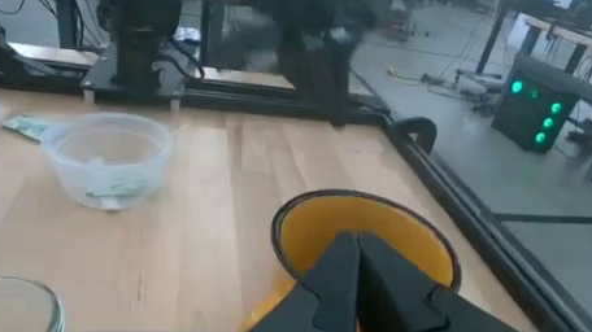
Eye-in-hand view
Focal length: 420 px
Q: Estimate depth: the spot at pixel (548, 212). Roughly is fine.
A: 2378 mm
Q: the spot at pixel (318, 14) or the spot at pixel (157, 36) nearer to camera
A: The spot at pixel (318, 14)
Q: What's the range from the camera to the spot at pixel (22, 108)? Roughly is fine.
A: 499 mm
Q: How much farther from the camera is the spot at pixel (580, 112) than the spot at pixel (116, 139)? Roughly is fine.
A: 2870 mm
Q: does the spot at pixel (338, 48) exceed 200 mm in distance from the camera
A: Yes
